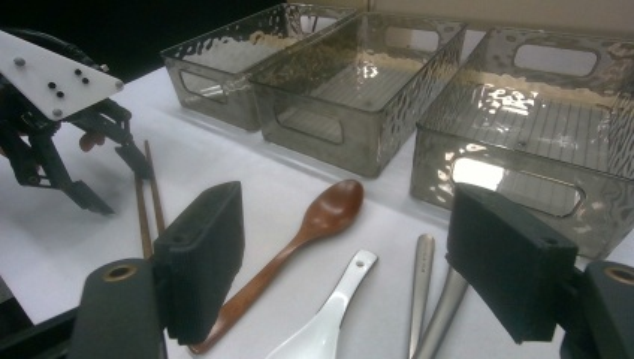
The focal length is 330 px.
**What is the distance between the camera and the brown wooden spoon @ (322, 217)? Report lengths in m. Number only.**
0.271

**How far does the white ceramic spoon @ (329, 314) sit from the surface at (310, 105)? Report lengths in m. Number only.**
0.183

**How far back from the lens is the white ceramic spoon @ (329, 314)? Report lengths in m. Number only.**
0.212

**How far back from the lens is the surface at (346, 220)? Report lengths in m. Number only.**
0.271

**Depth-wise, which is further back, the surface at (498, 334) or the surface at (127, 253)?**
surface at (127, 253)

